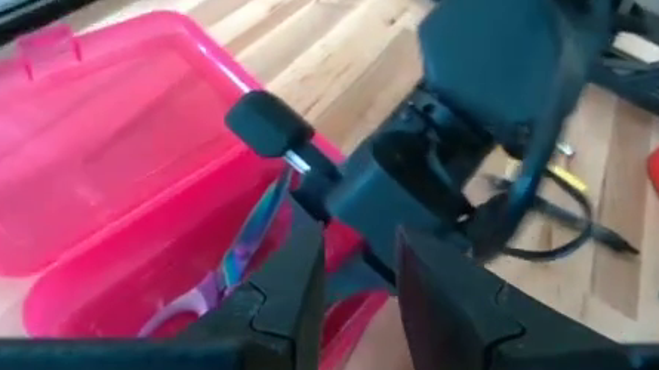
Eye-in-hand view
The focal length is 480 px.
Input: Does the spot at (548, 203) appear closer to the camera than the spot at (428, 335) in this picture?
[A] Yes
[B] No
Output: B
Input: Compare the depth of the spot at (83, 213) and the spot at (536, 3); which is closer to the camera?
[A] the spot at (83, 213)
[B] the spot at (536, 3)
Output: B
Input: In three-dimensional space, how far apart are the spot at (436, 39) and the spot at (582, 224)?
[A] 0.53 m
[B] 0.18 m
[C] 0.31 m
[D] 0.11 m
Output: C
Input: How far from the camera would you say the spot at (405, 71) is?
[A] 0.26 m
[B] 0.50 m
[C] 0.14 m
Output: B
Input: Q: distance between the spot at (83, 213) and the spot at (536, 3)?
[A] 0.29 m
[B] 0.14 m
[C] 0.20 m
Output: A
